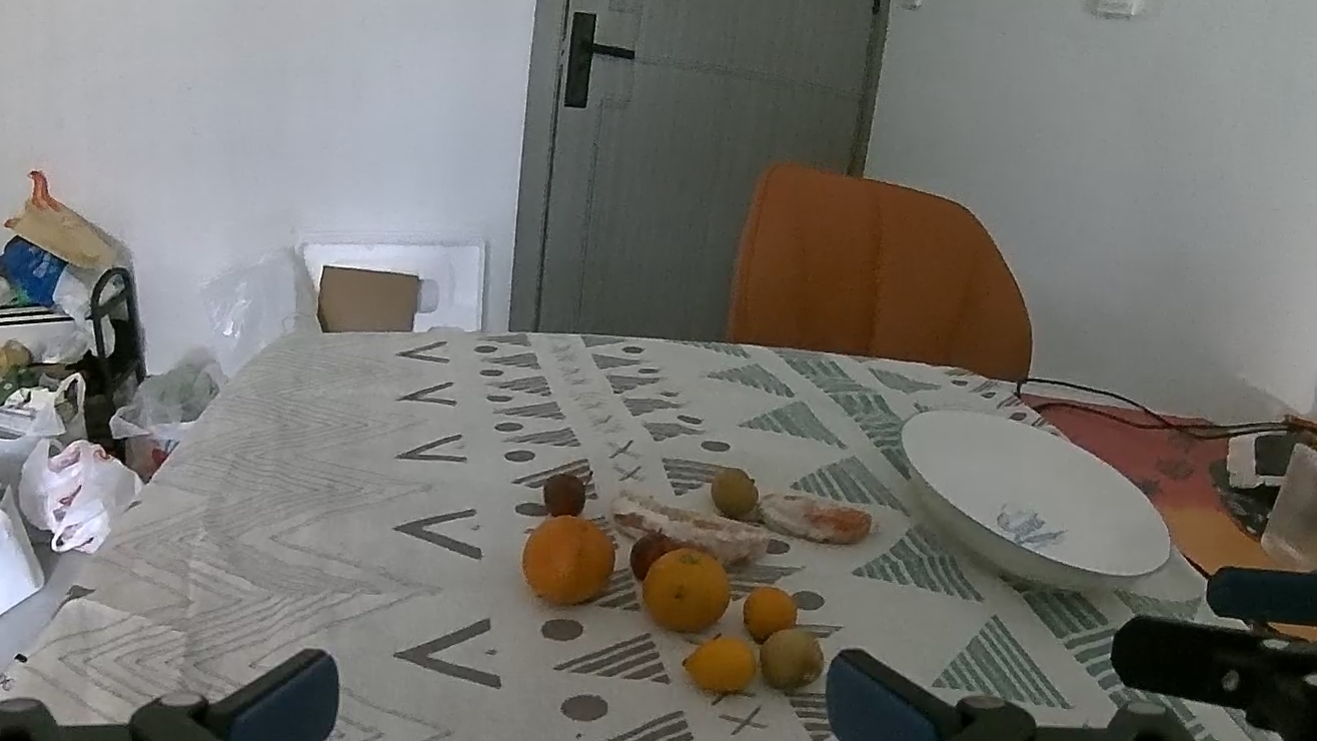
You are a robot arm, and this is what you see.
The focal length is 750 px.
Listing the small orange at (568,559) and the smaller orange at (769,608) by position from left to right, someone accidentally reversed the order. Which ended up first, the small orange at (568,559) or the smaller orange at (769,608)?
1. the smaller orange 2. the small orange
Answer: 1.
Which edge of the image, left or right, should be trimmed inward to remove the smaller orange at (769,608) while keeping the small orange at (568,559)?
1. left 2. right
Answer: 2.
